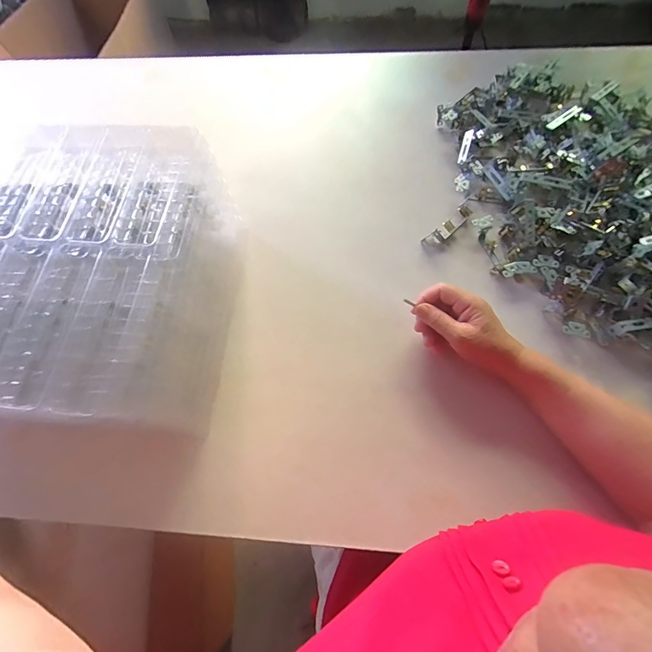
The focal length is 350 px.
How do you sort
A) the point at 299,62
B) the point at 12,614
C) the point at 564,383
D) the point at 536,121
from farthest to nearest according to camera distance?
the point at 299,62, the point at 536,121, the point at 564,383, the point at 12,614

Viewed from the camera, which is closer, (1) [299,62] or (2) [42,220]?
(2) [42,220]

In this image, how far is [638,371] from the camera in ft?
1.461

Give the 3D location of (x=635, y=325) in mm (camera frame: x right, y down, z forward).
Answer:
(387, 0, 435)

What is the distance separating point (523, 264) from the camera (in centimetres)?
49.2

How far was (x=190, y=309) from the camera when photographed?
40.6 cm

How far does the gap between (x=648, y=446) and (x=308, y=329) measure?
0.397 metres

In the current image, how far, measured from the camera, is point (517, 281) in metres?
0.507

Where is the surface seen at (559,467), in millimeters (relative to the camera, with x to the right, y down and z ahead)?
(271, 164, 404)

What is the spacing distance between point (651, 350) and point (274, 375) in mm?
484

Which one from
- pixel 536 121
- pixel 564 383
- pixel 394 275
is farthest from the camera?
pixel 536 121

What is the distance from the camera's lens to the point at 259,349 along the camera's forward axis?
0.489 m

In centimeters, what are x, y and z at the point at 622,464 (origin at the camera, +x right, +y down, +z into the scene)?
(31.3, 14.6, 36.6)

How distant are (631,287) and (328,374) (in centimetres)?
40.5

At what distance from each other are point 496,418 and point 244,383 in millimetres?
329

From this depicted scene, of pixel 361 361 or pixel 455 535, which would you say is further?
pixel 361 361

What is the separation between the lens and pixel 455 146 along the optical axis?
607mm

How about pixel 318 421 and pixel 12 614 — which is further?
pixel 318 421

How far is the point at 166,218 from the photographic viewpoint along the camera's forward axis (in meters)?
0.385

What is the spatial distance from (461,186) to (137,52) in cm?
187.9

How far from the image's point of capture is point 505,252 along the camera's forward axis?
1.733ft

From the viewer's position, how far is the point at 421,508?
402 millimetres

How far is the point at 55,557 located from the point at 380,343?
2.457ft
